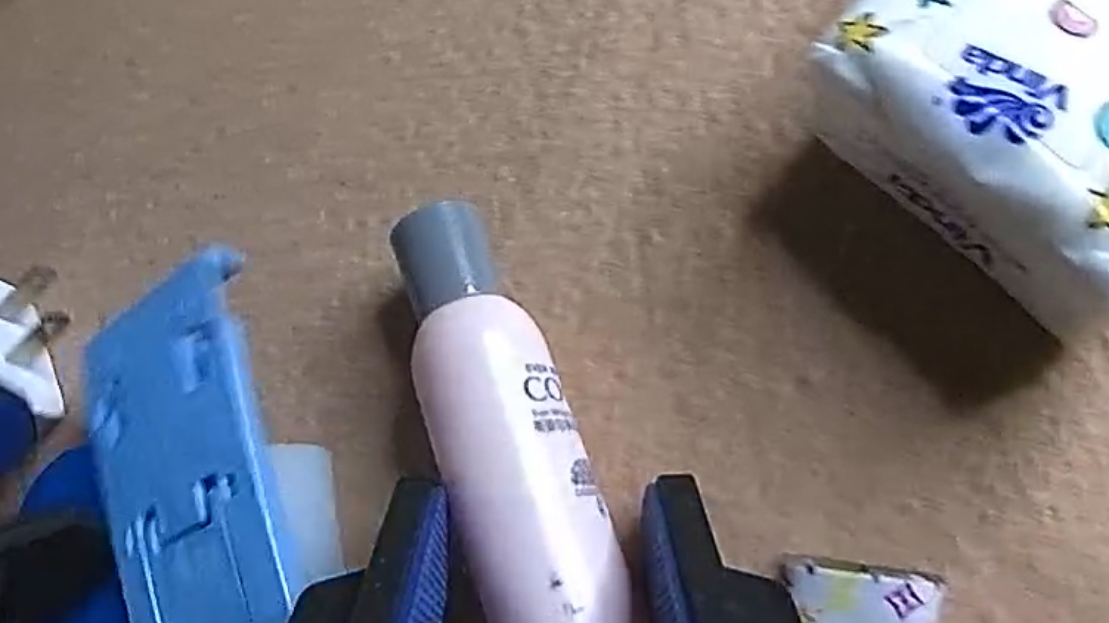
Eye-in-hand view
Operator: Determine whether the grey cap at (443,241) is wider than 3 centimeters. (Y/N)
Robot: N
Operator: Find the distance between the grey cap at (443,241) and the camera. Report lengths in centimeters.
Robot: Roughly 13.5 centimeters.
